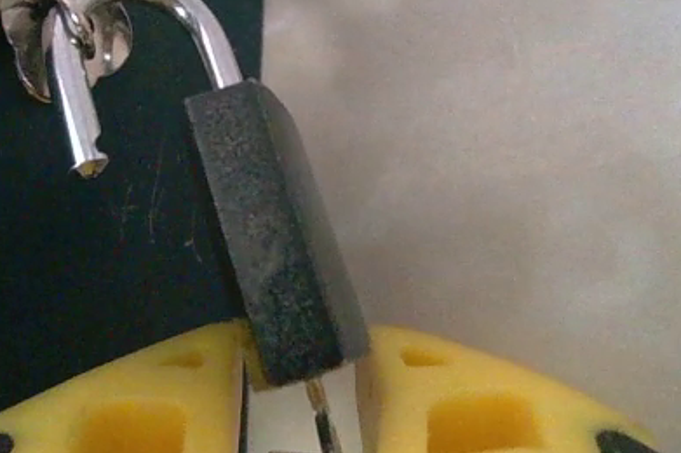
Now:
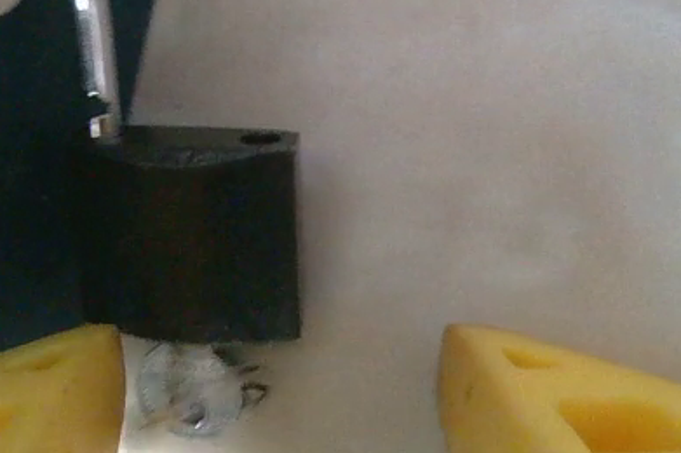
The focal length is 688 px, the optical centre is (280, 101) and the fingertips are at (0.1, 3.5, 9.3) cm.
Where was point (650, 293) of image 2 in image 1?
out of view
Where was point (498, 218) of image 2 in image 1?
[572, 240]
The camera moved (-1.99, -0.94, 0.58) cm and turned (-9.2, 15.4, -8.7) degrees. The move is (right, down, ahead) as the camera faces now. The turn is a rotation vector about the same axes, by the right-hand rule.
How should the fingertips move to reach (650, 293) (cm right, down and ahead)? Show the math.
Same point in image 1: out of view, so can't triangulate
Depth ~ 8.8 cm
Right of the camera = (x - centre x) * depth / focal length = (650 - 280) * 8.8 / 688 = 4.7 cm
Down from the camera = (y - centre y) * depth / focal length = (293 - 101) * 8.8 / 688 = 2.5 cm
From the fingertips = (right, down, depth) - fingertips = (4.7, 2.5, 8.8) - (0.1, 3.5, 9.3) = (4.6, -1.0, -0.5) cm
Between the fingers? maybe
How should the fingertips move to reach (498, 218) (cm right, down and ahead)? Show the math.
Same point in image 1: (572, 240)
Lens distortion: small
Without the rotation = (572, 240) rotated by (9.2, -15.4, 8.7) degrees = (355, 147)
Disparity in x = 355 - 498 = -143 px
Pixels from centre = 355 - 280 = 75 px
Depth = (focal length * move right - pixels from centre * move ahead) / disparity = (688 * (-1.99) - 75 * 0.58) / (-143) = (-1369.12 - 43.5) / (-143) = -1412.62 / (-143) = 9.9 cm
Right of the camera = (x - centre x) * depth / focal length = (498 - 280) * 9.9 / 688 = 3.1 cm
Down from the camera = (y - centre y) * depth / focal length = (218 - 101) * 9.9 / 688 = 1.7 cm
From the fingertips = (right, down, depth) - fingertips = (3.1, 1.7, 9.9) - (0.1, 3.5, 9.3) = (3.0, -1.8, 0.6) cm
Between the fingers? maybe
